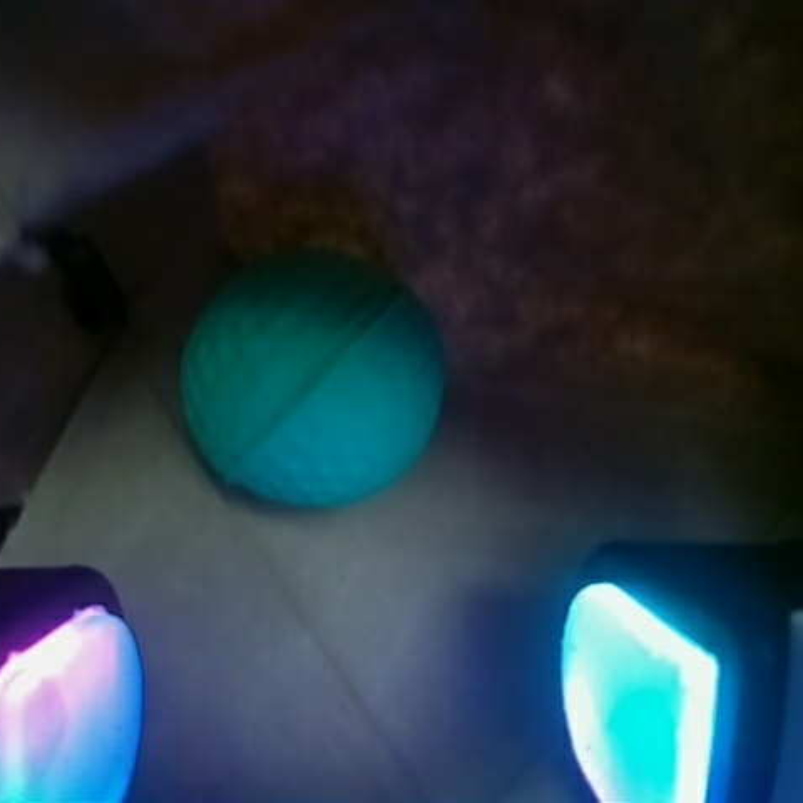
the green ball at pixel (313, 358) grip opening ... 4.1 cm
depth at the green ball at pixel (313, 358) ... 7.7 cm
